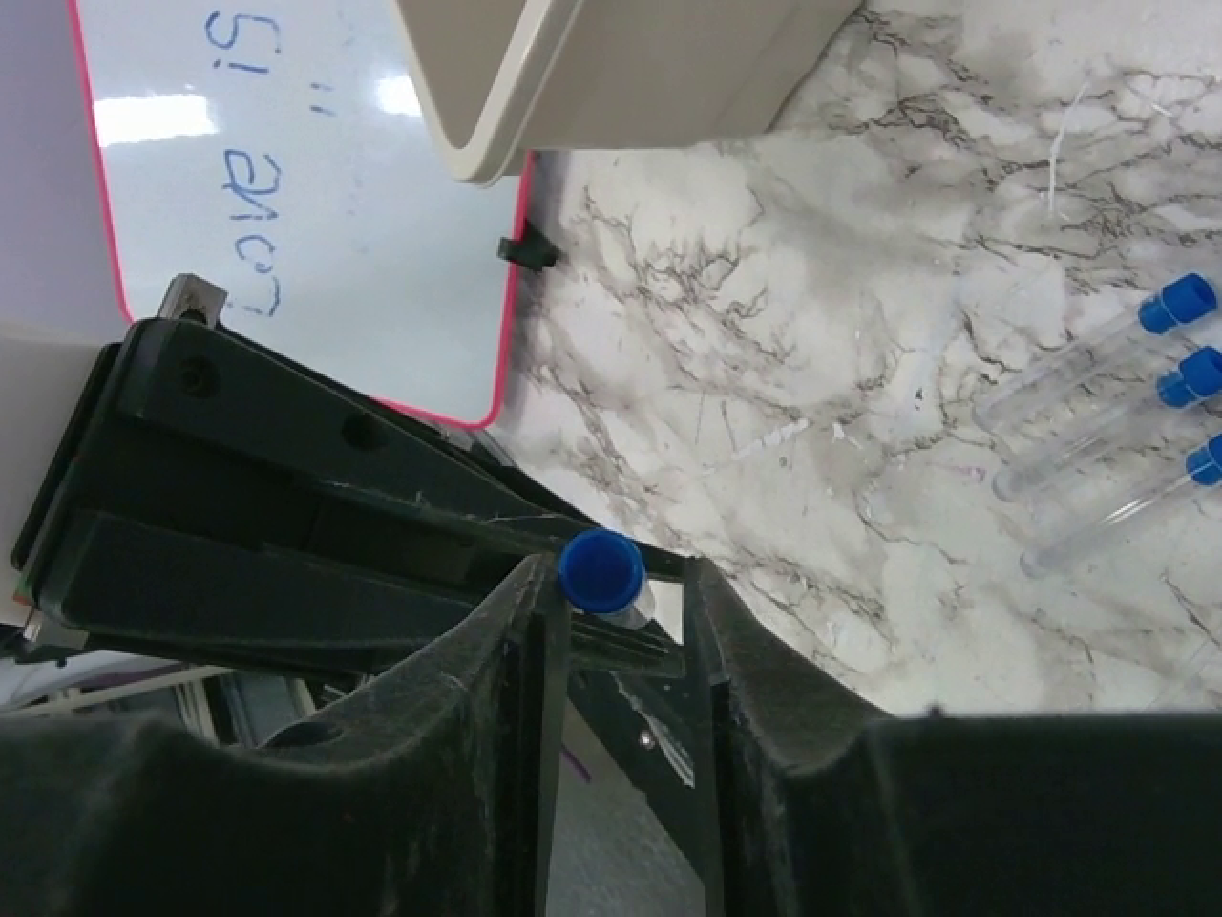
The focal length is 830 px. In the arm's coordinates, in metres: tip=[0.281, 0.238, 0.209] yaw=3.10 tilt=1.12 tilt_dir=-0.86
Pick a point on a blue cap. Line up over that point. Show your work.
Blue cap: pixel (1186, 300)
Where the gripper would land: (1144, 463)
Offset right in the picture: about 0.013 m
Offset up in the picture: about 0.050 m
Picture right, in the arm's axes = (cos(yaw), sin(yaw)) = (cos(3.10), sin(3.10)) = (-0.999, 0.042)
Picture up, in the arm's axes = (-sin(yaw), cos(yaw)) = (-0.042, -0.999)
Move = offset right * picture right + offset up * picture up = 0.013 * (-0.999, 0.042) + 0.050 * (-0.042, -0.999) = (-0.015, -0.049) m
New position = tip + move = (0.281, 0.238) + (-0.015, -0.049) = (0.266, 0.189) m
Distance to move = sqrt((-0.015)^2 + (-0.049)^2) = 0.051 m
Lined up already (within 0.02 m)? 0.051 >= 0.02, so no
